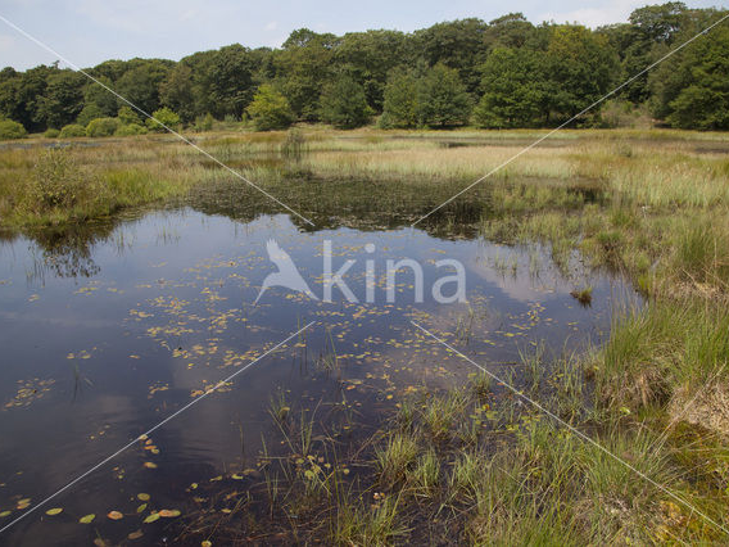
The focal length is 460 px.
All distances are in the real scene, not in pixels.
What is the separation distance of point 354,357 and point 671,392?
3166mm

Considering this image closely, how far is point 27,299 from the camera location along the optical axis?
7165 mm

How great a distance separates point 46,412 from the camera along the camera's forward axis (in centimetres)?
439

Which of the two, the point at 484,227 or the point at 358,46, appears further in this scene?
the point at 358,46

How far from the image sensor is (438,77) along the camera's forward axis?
188 feet

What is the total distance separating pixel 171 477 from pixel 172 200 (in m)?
13.6

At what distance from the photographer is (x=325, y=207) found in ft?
47.5

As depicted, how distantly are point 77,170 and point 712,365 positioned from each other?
14283 millimetres

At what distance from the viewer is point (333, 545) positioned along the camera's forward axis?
2.96 metres

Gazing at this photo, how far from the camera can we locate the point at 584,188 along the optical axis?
1600 centimetres

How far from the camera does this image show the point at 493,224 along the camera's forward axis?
1192 cm

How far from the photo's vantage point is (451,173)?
19.2 metres

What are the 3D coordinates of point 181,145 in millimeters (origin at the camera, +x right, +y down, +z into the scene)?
(-11500, -8028, 29155)

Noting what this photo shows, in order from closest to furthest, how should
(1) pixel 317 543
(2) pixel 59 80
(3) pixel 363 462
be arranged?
(1) pixel 317 543 < (3) pixel 363 462 < (2) pixel 59 80

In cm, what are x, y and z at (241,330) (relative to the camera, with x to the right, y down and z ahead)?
(-162, 76, 614)

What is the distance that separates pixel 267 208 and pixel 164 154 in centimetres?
1348

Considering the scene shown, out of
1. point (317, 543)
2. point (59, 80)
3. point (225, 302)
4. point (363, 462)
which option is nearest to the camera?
point (317, 543)

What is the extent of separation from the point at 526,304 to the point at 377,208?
8064mm

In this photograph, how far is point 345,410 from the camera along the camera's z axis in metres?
4.42

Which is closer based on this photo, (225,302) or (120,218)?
(225,302)

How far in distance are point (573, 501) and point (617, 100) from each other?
63.1 meters

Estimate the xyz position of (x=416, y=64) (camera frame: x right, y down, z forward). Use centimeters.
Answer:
(782, -3142, 6996)
